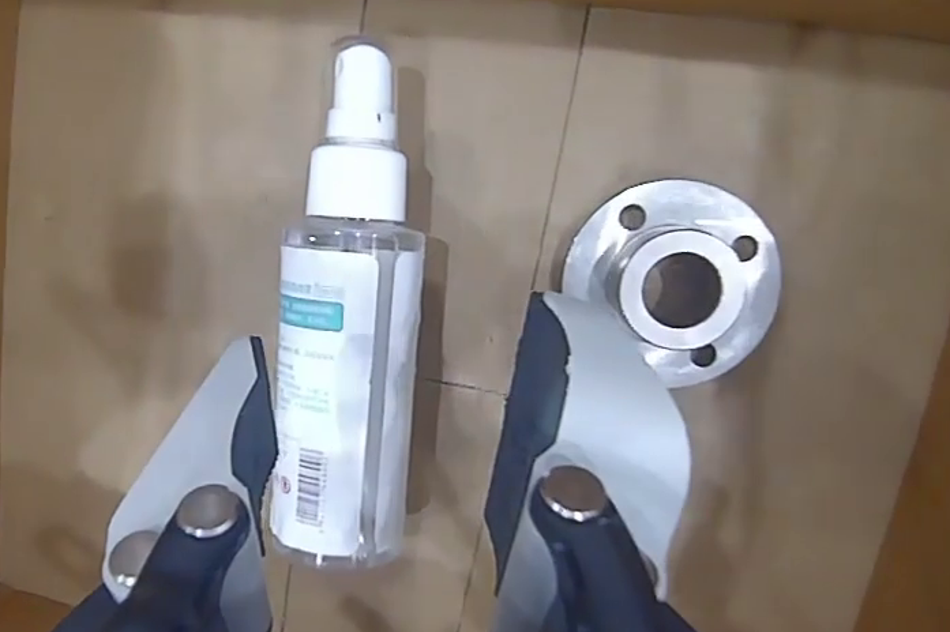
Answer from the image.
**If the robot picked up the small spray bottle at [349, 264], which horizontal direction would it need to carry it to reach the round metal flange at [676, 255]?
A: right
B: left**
A

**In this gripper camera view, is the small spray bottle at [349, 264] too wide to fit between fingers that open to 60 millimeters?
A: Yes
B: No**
B

